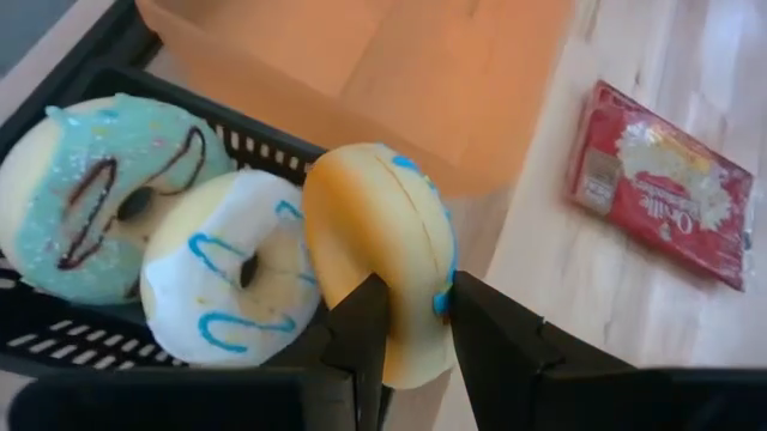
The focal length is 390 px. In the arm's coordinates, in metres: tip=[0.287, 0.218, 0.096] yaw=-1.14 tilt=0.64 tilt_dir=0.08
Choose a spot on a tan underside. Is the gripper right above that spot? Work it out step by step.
Tan underside: pixel (373, 269)
Spot straight below the gripper: (421, 286)
Gap right in the image ~ -0.014 m
Gap up in the image ~ 0.004 m
Image right, in the arm's axes = (cos(yaw), sin(yaw)) = (cos(-1.14), sin(-1.14)) = (0.418, -0.909)
Image up, in the arm's axes = (-sin(yaw), cos(yaw)) = (0.909, 0.418)
Move = gap right * image right + gap up * image up = -0.014 * (0.418, -0.909) + 0.004 * (0.909, 0.418) = (-0.002, 0.014) m
Goal = tip + move = (0.287, 0.218) + (-0.002, 0.014) = (0.285, 0.232) m
Length of the move = sqrt((-0.002)**2 + 0.014**2) = 0.014 m
Lined up (within 0.02 m)? 0.014 < 0.02, so yes
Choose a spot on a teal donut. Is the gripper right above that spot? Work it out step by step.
Teal donut: pixel (90, 193)
Spot straight below the gripper: (421, 286)
Gap right in the image ~ -0.100 m
Gap up in the image ~ 0.031 m
Image right, in the arm's axes = (cos(yaw), sin(yaw)) = (cos(-1.14), sin(-1.14)) = (0.418, -0.909)
Image up, in the arm's axes = (-sin(yaw), cos(yaw)) = (0.909, 0.418)
Move = gap right * image right + gap up * image up = -0.100 * (0.418, -0.909) + 0.031 * (0.909, 0.418) = (-0.014, 0.104) m
Goal = tip + move = (0.287, 0.218) + (-0.014, 0.104) = (0.273, 0.322) m
Length of the move = sqrt((-0.014)**2 + 0.104**2) = 0.105 m
Lined up (within 0.02 m)? 0.105 >= 0.02, so no
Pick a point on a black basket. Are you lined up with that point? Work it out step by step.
Black basket: pixel (121, 348)
Spot straight below the gripper: (421, 286)
Gap right in the image ~ -0.099 m
Gap up in the image ~ -0.021 m
Image right, in the arm's axes = (cos(yaw), sin(yaw)) = (cos(-1.14), sin(-1.14)) = (0.418, -0.909)
Image up, in the arm's axes = (-sin(yaw), cos(yaw)) = (0.909, 0.418)
Move = gap right * image right + gap up * image up = -0.099 * (0.418, -0.909) + (-0.021) * (0.909, 0.418) = (-0.060, 0.081) m
Goal = tip + move = (0.287, 0.218) + (-0.060, 0.081) = (0.227, 0.299) m
Length of the move = sqrt((-0.060)**2 + 0.081**2) = 0.101 m
Lined up (within 0.02 m)? 0.101 >= 0.02, so no
